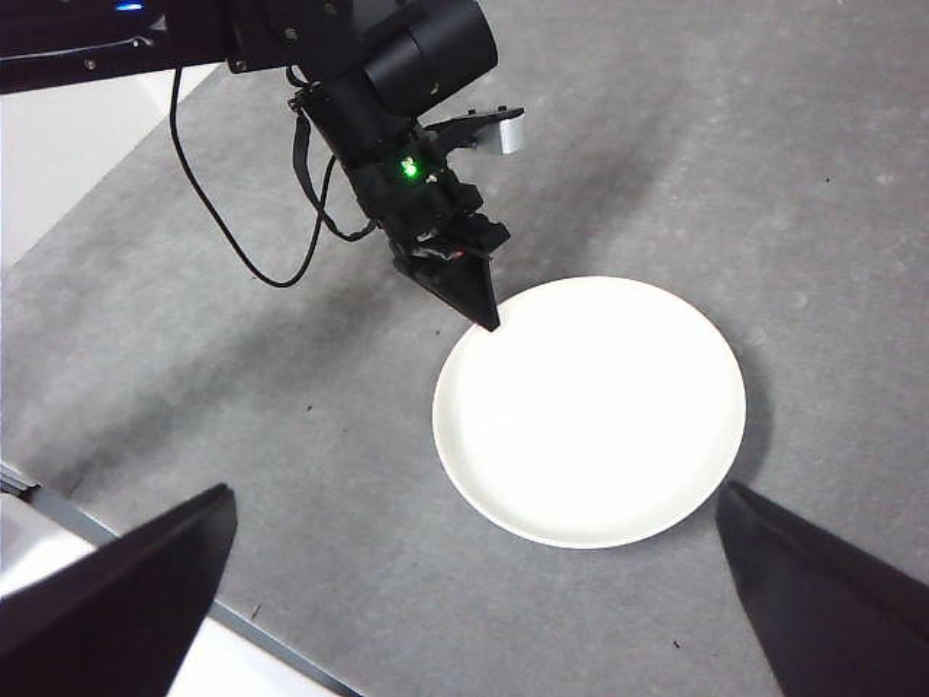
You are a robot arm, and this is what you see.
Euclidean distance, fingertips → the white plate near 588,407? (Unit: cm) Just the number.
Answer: 34.9
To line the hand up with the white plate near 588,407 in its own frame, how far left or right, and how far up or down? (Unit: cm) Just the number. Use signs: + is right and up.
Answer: (7.9, -13.6)
